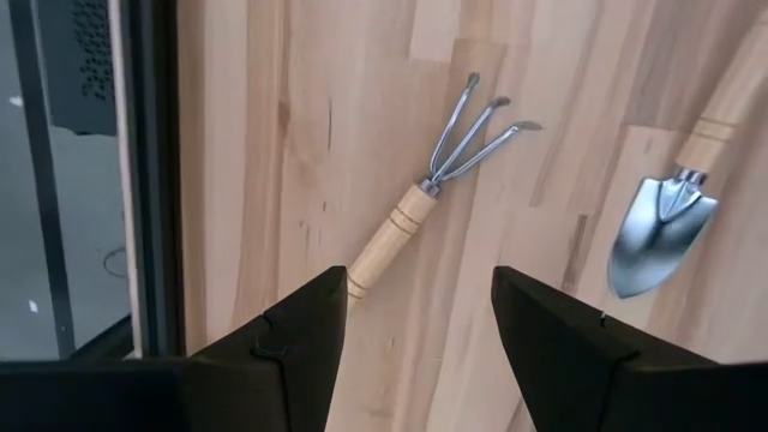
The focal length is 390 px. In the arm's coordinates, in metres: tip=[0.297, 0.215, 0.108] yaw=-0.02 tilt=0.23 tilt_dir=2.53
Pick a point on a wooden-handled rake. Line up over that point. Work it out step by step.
Wooden-handled rake: pixel (414, 208)
Where the gripper would land: (445, 207)
Error right in the picture ≈ -0.016 m
Error up in the picture ≈ 0.002 m
Picture right, in the arm's axes = (cos(yaw), sin(yaw)) = (cos(-0.02), sin(-0.02)) = (1.000, -0.020)
Picture up, in the arm's axes = (-sin(yaw), cos(yaw)) = (0.020, 1.000)
Move = error right × picture right + error up × picture up = -0.016 × (1.000, -0.020) + 0.002 × (0.020, 1.000) = (-0.016, 0.002) m
New position = tip + move = (0.297, 0.215) + (-0.016, 0.002) = (0.281, 0.217) m
Distance to move = √((-0.016)² + 0.002²) = 0.016 m
Already lined up (within 0.02 m)? 0.016 < 0.02, so yes
